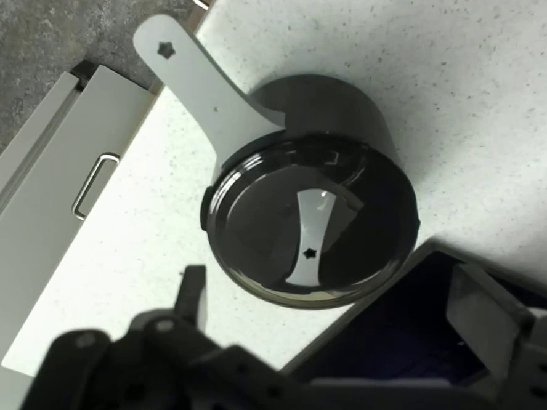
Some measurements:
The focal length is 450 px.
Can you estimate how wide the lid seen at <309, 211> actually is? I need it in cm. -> 10.7
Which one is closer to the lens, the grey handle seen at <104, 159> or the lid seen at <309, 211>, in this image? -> lid
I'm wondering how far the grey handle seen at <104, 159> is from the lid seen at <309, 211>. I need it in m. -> 0.288
